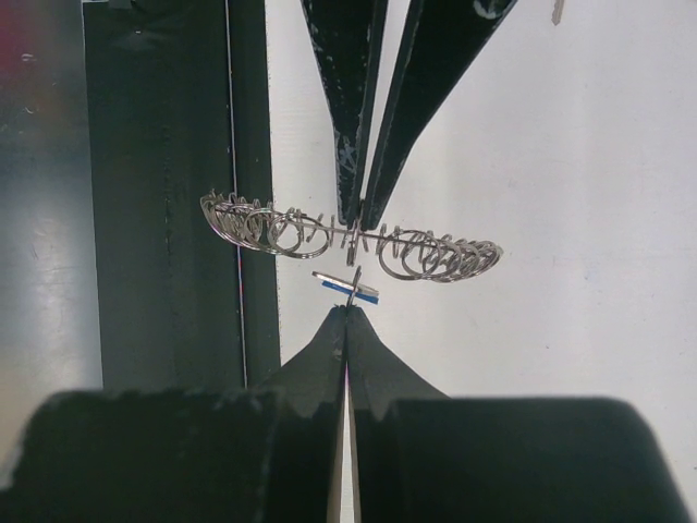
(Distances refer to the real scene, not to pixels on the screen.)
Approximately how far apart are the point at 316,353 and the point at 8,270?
1.396 ft

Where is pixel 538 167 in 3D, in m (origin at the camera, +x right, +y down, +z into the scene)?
(0.182, -0.096, 0.406)

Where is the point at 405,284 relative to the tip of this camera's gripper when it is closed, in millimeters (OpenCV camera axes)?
(55, -1, 256)

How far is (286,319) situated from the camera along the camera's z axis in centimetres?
40.4

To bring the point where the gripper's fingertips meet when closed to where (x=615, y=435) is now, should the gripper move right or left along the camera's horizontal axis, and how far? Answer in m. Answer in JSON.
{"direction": "right", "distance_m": 0.021}

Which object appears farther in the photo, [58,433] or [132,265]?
[132,265]

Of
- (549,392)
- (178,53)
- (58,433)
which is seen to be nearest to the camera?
(58,433)

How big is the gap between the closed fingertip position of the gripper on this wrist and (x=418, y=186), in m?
0.28

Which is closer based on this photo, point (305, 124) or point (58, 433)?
point (58, 433)

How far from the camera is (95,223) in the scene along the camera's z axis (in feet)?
1.29

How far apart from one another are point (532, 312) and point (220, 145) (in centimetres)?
33.6

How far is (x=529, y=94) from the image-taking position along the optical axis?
0.40m

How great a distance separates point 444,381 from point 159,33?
422 mm

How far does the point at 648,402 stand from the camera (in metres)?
0.42

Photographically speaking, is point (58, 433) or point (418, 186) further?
point (418, 186)

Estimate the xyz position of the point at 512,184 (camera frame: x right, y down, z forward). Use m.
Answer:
(0.156, -0.079, 0.406)

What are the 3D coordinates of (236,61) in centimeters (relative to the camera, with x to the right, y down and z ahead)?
(-10.6, -19.3, 39.7)

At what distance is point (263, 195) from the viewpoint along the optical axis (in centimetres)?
40.1

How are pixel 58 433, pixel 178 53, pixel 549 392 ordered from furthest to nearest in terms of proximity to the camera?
pixel 549 392
pixel 178 53
pixel 58 433

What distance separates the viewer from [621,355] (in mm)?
415

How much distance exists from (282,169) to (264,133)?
0.04m

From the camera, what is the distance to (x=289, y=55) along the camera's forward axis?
15.64 inches

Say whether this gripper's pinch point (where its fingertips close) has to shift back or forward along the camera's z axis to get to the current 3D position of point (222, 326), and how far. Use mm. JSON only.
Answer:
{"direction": "forward", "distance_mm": 251}

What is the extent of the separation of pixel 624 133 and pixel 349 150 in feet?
1.34

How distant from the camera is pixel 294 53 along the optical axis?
397 millimetres

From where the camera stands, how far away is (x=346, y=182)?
126 millimetres

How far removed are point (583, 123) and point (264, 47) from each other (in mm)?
314
